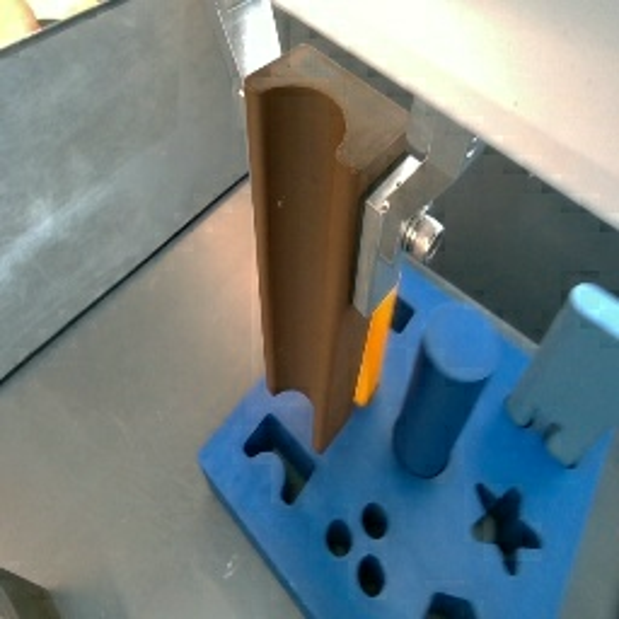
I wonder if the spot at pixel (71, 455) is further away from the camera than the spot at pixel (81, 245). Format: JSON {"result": false}
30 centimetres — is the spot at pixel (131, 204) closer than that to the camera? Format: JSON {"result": false}
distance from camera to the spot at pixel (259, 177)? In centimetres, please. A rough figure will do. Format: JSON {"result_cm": 14}
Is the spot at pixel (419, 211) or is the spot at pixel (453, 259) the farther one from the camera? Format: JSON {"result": "spot at pixel (453, 259)"}
